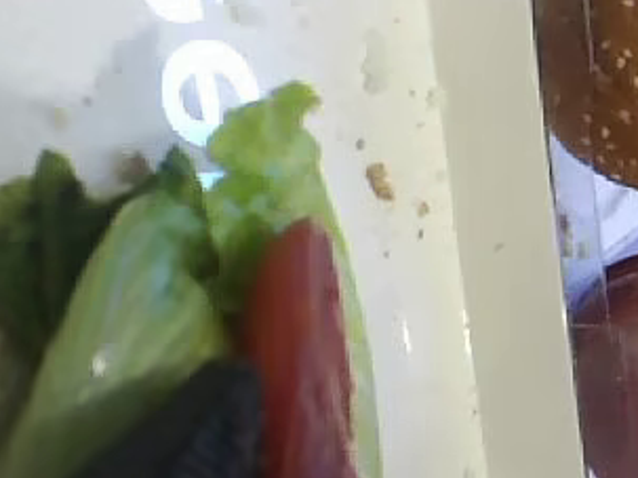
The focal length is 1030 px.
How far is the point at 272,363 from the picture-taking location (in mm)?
124

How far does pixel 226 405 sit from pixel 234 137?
2.16 inches

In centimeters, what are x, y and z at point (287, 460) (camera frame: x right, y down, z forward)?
(-0.3, 2.4, 11.3)

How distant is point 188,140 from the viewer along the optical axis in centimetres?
18.0

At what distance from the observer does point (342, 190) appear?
0.710 ft

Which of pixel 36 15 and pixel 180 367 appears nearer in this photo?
pixel 180 367

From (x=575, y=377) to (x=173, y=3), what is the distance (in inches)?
5.55

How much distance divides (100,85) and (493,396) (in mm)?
141

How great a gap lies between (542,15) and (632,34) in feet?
0.087

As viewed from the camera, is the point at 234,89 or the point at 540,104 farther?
the point at 540,104

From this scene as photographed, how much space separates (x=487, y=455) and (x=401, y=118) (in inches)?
3.66

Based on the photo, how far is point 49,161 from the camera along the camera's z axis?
13.9 cm

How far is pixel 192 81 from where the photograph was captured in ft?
0.594

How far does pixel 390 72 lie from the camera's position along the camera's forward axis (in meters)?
0.233

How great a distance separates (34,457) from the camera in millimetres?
119

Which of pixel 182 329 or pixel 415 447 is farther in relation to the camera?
pixel 415 447

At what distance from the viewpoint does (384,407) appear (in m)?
0.229

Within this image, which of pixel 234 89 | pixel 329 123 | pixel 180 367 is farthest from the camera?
pixel 329 123

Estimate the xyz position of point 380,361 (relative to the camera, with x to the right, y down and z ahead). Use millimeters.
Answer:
(13, 27, 228)

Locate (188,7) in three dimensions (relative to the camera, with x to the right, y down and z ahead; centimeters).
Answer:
(-2.2, -4.0, 18.0)

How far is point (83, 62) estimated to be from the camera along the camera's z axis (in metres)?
0.163

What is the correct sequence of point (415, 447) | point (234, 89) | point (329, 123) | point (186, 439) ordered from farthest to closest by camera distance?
point (415, 447), point (329, 123), point (234, 89), point (186, 439)
